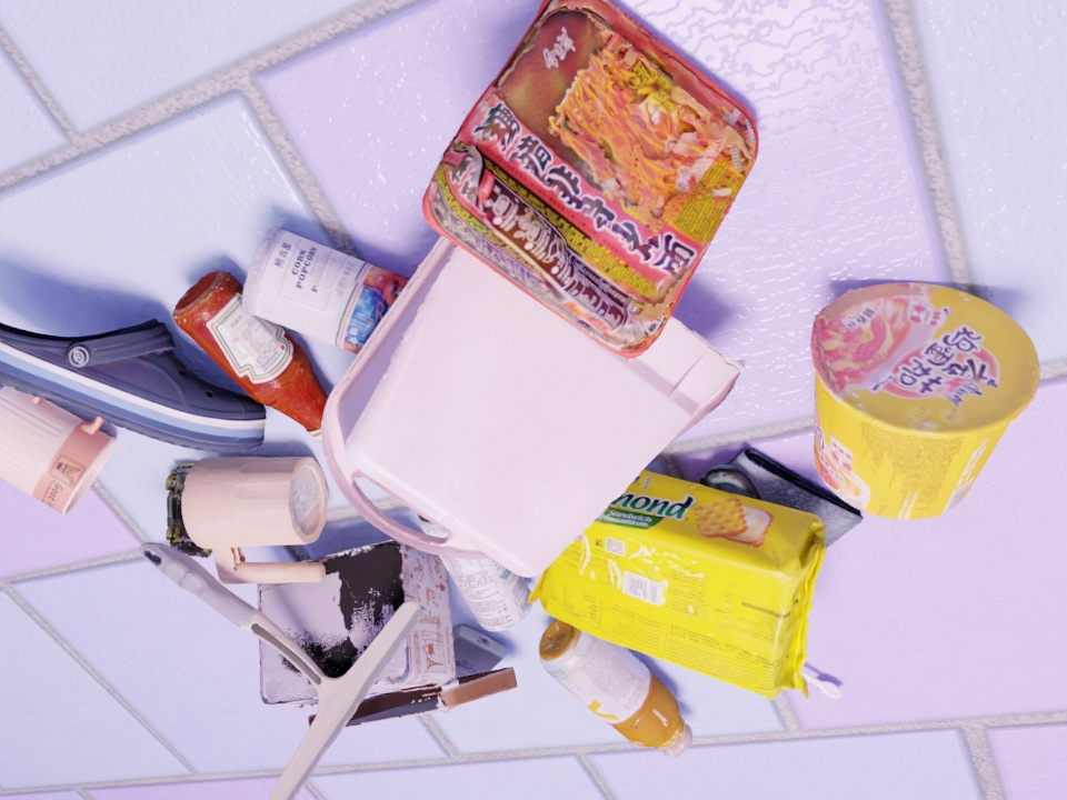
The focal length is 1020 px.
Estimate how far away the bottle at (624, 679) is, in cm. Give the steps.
Edges: (549, 626), (687, 748)
True span parallel to the image plane ≈ 18.0 cm
Span in the image = √((687 − 549)² + (748 − 626)²) = 184 px
Distance = focal length × true span ÷ span in the image = 1020 × 18.0 ÷ 184 = 99.8 cm
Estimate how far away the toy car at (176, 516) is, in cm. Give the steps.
Edges: (179, 463), (197, 557)
True span parallel to the image plane ≈ 9.2 cm
Span in the image = √((197 − 179)² + (557 − 463)²) = 96 px
Distance = focal length × true span ÷ span in the image = 1020 × 9.2 ÷ 96 = 97.8 cm
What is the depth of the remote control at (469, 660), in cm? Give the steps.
Edges: (478, 630), (441, 708)
True span parallel to the image plane ≈ 9.2 cm
Span in the image = √((478 − 441)² + (708 − 630)²) = 86 px
Distance = focal length × true span ÷ span in the image = 1020 × 9.2 ÷ 86 = 109.1 cm
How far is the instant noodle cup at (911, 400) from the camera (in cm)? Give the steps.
Edges: (919, 281), (919, 519)
True span parallel to the image plane ≈ 15.9 cm
Span in the image = 519 − 281 = 238 px
Distance = focal length × true span ÷ span in the image = 1020 × 15.9 ÷ 238 = 68.1 cm
